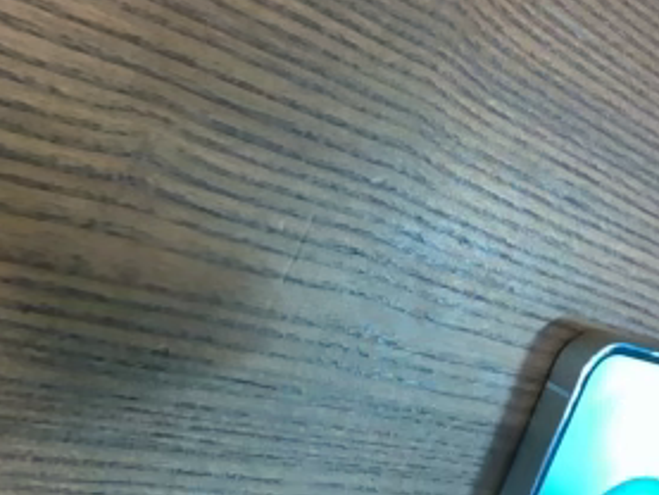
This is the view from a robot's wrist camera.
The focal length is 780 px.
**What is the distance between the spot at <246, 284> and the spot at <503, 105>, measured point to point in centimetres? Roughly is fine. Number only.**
5

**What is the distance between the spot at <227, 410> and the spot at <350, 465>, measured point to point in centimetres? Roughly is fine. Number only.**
3

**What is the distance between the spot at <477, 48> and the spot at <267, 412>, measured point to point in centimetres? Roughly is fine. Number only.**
6

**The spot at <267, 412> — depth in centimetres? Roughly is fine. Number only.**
12

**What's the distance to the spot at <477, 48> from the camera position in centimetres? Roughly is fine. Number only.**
12

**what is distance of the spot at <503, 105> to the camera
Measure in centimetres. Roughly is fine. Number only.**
13

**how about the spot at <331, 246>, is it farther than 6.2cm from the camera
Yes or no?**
Yes.

